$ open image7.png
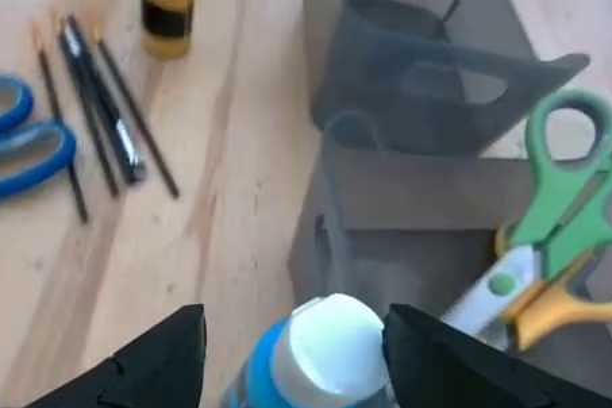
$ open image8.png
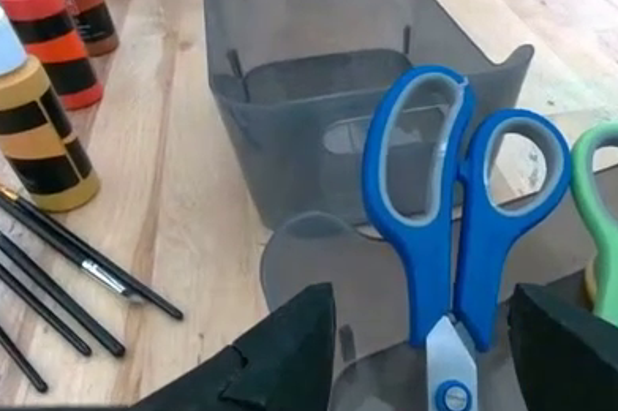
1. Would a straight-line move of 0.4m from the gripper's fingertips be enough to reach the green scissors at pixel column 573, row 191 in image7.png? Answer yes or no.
yes
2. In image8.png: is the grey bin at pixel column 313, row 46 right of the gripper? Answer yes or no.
no
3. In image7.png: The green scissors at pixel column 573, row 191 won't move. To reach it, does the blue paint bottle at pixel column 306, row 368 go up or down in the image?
up
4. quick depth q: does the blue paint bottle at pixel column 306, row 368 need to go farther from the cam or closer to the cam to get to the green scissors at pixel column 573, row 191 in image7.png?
farther
